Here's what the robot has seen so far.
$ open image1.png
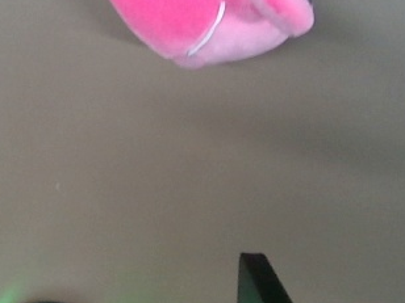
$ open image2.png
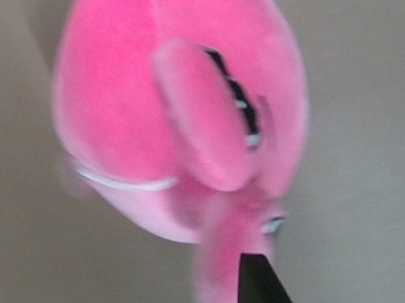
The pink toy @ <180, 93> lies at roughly 18.3 cm from the camera.
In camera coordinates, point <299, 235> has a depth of 42.0 cm.
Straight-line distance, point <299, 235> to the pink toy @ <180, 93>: 26.5 cm.
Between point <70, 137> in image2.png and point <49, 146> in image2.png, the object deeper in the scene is point <49, 146> in image2.png.
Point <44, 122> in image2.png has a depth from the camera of 37.6 cm.
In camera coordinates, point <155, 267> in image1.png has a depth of 64.1 cm.
